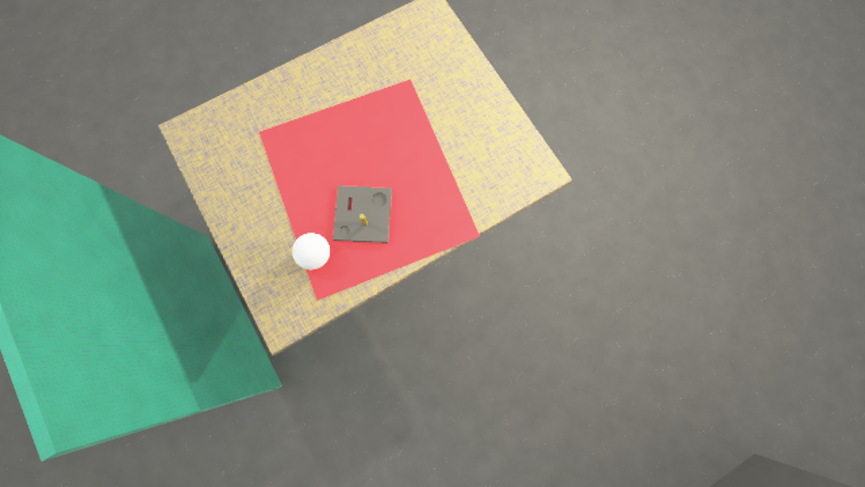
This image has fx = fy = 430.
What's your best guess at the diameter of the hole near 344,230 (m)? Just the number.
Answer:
0.022
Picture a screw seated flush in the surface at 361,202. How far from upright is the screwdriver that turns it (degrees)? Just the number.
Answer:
0
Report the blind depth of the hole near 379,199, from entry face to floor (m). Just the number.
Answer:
0.006
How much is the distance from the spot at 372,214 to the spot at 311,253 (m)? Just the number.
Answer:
0.156
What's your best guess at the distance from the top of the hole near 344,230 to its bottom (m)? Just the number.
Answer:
0.004
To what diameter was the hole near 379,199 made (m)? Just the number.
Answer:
0.032
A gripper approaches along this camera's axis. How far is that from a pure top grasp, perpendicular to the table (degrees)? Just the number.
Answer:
13
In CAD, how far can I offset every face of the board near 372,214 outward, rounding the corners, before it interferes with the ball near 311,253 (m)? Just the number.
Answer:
0.016
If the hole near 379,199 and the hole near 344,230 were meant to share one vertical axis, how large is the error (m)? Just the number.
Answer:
0.099
